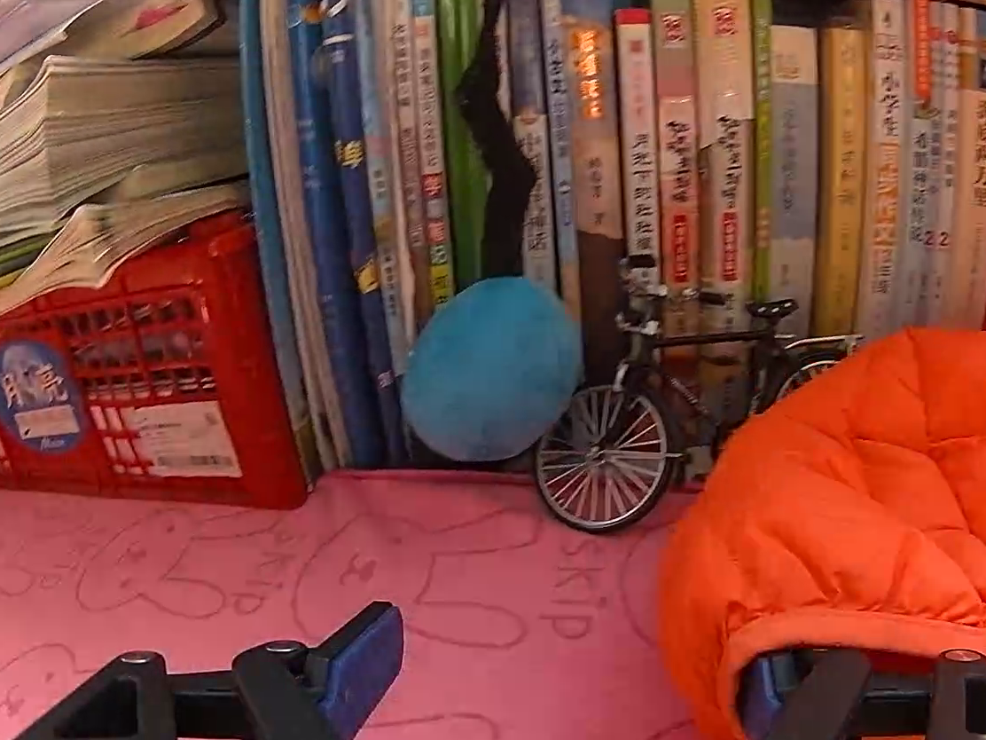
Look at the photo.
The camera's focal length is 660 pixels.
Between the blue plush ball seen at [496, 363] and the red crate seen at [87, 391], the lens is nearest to the blue plush ball.
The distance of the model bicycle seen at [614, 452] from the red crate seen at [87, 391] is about 27.6 cm.
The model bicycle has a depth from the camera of 26.8 cm.
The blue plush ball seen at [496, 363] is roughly 6.3 cm across.
